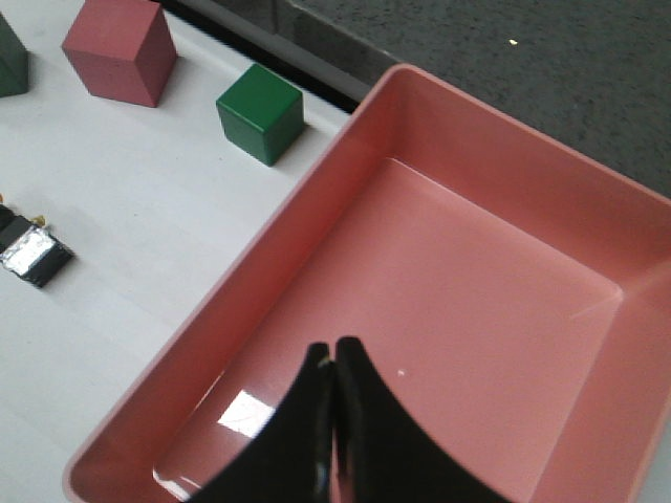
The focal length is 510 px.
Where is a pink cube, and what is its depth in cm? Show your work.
Location: (117, 44)
Edge pixels: (67, 37), (175, 59)
Apparent span = sqrt((175 - 67)^2 + (59 - 37)^2) = 110 px
True span: about 8.9 cm
Distance from the camera = focal length * true span / apparent span = 510 * 8.9 / 110 = 41.3 cm
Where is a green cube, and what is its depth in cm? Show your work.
Location: (259, 109)
Edge pixels: (230, 86), (293, 140)
Apparent span = sqrt((293 - 230)^2 + (140 - 86)^2) = 83 px
True span: about 6.5 cm
Distance from the camera = focal length * true span / apparent span = 510 * 6.5 / 83 = 39.9 cm
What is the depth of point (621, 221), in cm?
34.4
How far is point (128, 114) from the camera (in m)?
0.45
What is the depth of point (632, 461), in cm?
27.0
